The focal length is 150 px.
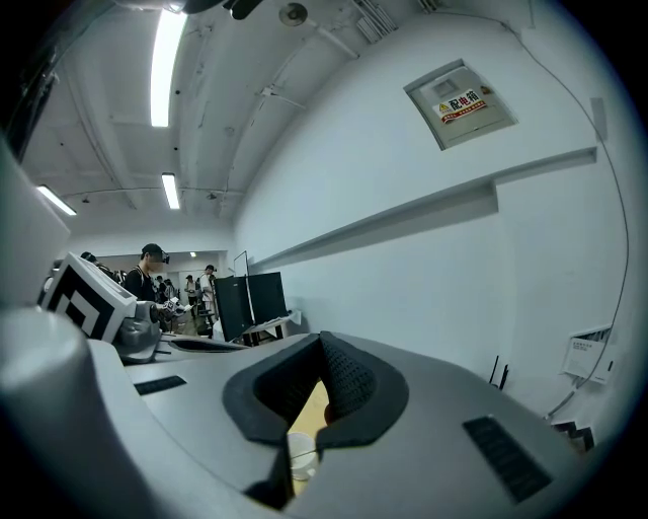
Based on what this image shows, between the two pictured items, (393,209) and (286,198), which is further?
(286,198)

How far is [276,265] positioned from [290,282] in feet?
1.390

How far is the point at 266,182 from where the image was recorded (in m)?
2.142

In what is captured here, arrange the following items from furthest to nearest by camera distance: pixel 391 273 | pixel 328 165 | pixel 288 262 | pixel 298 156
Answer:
pixel 288 262 → pixel 298 156 → pixel 328 165 → pixel 391 273

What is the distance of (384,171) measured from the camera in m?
0.819

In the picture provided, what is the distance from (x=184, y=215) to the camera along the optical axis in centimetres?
331.6

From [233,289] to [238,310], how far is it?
180 mm

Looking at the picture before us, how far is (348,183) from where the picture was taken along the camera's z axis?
102.2 cm

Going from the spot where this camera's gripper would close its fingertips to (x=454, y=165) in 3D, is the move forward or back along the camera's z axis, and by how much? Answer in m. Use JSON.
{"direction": "forward", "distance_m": 0.427}

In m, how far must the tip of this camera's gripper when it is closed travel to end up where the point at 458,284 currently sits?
0.937

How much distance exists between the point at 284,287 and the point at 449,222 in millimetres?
1961

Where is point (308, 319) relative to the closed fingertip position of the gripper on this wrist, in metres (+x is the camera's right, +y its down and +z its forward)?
(-0.155, 0.695, 1.571)

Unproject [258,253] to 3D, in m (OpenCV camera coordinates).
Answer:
(-1.039, -0.016, 2.386)

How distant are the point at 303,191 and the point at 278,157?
3.022 feet

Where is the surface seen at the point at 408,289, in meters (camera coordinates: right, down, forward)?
(0.546, 0.219, 0.882)

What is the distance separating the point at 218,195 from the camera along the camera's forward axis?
8.864 feet

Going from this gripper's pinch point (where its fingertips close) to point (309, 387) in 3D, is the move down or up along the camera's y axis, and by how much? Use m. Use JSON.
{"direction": "down", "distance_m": 0.031}

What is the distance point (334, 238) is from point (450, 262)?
90.8 cm

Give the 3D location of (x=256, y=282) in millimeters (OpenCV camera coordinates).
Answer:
(-622, 260, 1371)

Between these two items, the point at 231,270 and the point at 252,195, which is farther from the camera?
the point at 231,270

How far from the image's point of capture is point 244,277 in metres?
1.312

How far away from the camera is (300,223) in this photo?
4.849 feet

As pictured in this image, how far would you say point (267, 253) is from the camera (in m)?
2.084

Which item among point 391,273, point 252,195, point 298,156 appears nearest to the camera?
point 391,273

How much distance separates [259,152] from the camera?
2068 mm

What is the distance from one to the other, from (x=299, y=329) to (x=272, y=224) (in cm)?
141.7

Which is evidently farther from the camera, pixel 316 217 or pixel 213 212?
pixel 213 212
